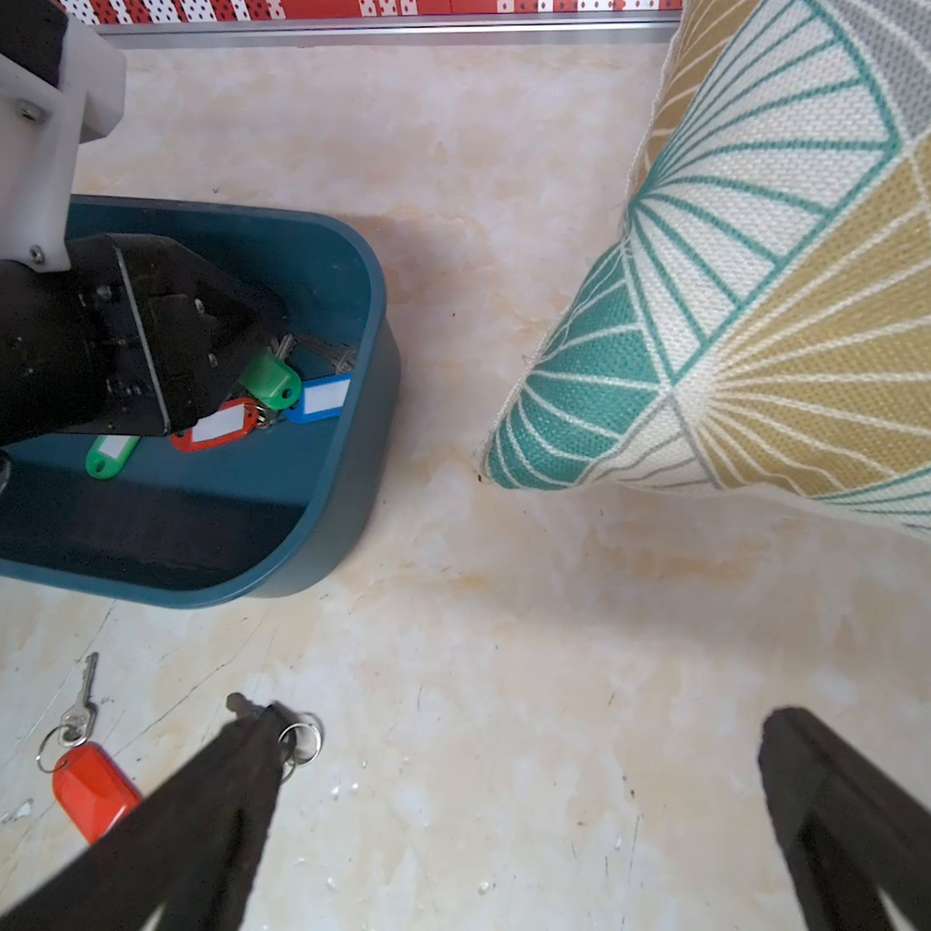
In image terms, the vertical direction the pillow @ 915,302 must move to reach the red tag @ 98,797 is down.
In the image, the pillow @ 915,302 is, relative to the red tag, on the right.
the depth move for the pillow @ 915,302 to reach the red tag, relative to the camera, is farther
